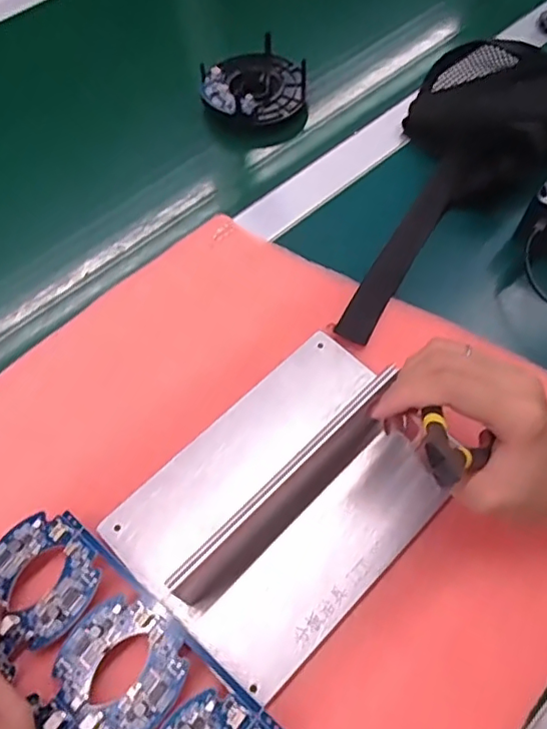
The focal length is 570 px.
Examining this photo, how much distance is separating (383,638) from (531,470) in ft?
0.449

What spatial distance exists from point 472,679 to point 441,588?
50mm

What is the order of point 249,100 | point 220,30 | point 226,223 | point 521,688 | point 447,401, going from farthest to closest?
point 220,30 → point 249,100 → point 226,223 → point 521,688 → point 447,401

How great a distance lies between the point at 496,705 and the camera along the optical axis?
31.9 centimetres

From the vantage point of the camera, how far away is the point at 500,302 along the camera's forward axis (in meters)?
0.483

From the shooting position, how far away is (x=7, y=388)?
402mm

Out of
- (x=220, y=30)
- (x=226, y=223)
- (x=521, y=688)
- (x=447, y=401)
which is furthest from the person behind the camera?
(x=220, y=30)

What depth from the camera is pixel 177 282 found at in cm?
45.5

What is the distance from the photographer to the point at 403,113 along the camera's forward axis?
1.741ft

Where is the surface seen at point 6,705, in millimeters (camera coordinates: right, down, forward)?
(-131, 168, 280)

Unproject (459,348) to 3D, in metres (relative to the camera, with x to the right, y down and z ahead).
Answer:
(0.100, -0.008, 0.307)

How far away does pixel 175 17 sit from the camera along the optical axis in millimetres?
890

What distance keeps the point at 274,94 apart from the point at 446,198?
20.4 centimetres

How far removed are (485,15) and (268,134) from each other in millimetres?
485

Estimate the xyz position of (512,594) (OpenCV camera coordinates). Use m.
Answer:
(0.143, 0.138, 0.341)

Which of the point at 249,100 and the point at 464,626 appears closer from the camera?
the point at 464,626

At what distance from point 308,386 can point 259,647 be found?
16.5 cm

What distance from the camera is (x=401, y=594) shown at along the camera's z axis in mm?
344

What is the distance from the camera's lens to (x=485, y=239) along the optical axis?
0.474 m

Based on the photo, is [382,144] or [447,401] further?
[382,144]

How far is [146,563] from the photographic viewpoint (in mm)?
340

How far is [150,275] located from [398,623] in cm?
30.7

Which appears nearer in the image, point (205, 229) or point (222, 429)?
point (222, 429)
